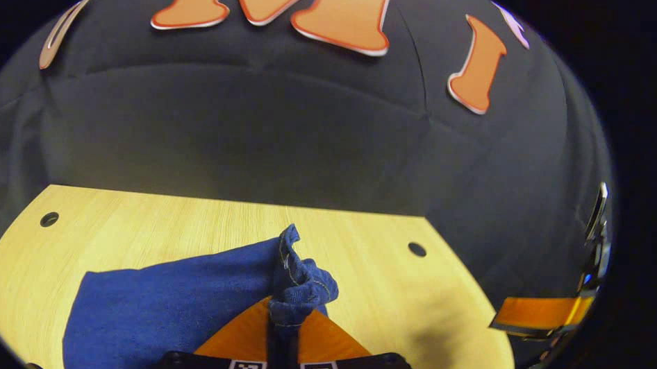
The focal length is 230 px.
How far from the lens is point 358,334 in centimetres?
23.8

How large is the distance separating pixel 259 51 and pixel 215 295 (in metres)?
0.365

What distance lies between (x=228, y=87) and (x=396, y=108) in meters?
0.284

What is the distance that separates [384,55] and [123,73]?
41.8cm

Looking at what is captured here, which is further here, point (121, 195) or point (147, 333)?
point (121, 195)

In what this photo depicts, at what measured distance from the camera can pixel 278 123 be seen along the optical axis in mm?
346

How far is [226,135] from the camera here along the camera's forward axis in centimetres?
33.3

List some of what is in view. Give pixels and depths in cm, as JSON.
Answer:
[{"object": "bunched jeans", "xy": [173, 302], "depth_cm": 16.1}]

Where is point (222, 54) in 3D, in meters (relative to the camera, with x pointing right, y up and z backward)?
(-0.136, 0.222, -0.244)

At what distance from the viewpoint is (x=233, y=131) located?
1.092 ft

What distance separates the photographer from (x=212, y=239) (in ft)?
1.064

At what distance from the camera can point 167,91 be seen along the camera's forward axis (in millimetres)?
251

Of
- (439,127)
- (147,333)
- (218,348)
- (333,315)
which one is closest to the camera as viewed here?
(218,348)

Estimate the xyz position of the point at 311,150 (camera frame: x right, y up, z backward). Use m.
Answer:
(-0.029, 0.069, -0.396)

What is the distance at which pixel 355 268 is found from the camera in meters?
0.361

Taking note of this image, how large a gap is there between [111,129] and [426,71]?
573 millimetres

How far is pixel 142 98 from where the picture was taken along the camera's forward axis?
9.34 inches

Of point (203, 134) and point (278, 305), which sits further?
point (203, 134)
